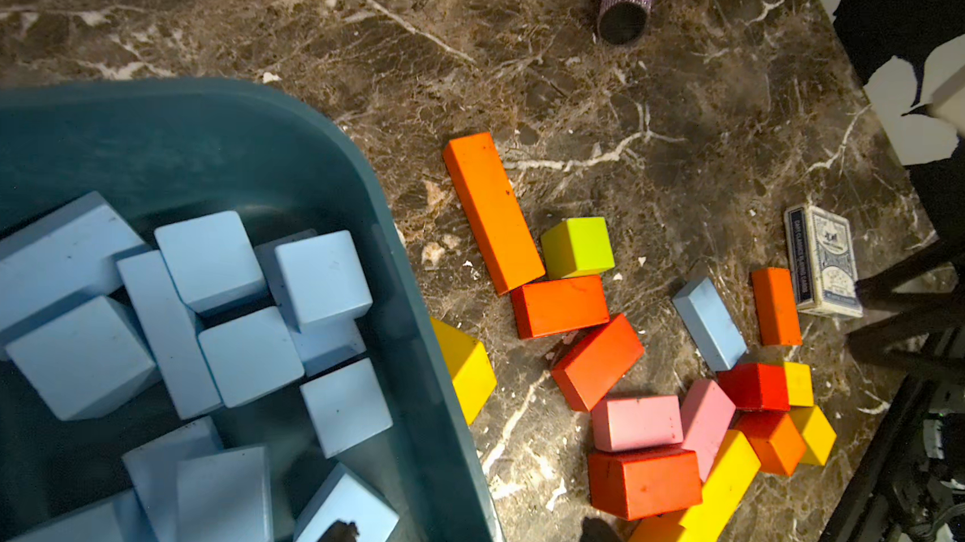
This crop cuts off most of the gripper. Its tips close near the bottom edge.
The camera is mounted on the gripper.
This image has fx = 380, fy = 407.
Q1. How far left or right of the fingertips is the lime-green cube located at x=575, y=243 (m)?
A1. 0.066m to the right

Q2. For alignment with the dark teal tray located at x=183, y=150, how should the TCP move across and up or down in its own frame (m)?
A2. 0.107m to the left; 0.076m up

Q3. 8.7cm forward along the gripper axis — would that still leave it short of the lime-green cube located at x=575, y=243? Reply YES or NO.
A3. YES

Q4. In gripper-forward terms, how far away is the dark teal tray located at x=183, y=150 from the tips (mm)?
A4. 96mm

